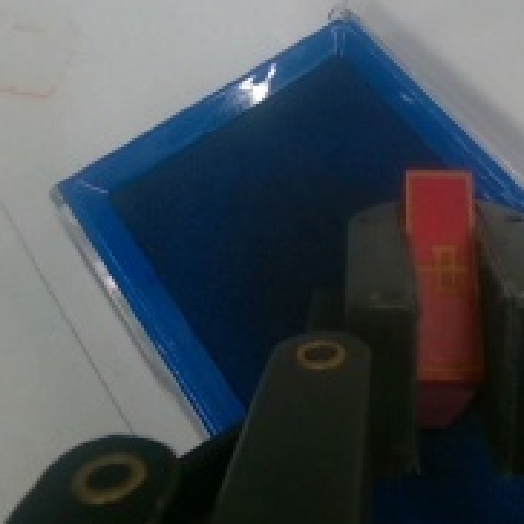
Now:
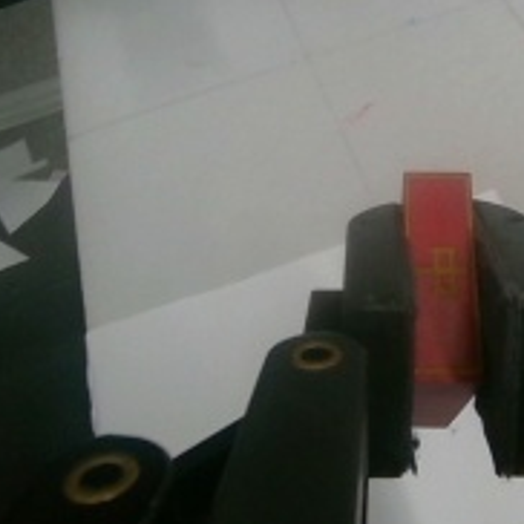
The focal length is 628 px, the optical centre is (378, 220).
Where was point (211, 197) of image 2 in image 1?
out of view
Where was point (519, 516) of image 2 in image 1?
out of view
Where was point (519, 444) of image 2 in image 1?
on the gripper
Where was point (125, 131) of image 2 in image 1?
out of view
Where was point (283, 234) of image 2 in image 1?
out of view
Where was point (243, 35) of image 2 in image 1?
out of view
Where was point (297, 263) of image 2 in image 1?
out of view
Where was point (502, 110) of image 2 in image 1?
out of view
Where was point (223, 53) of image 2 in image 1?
out of view
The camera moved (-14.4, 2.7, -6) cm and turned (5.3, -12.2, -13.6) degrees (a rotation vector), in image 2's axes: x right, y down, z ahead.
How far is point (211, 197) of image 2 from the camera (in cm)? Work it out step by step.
Match in image 1: out of view, so can't triangulate
Estimated depth ≈ 23.7 cm
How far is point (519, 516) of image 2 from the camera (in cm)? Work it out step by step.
Match in image 1: out of view, so can't triangulate
Estimated depth ≈ 16.7 cm
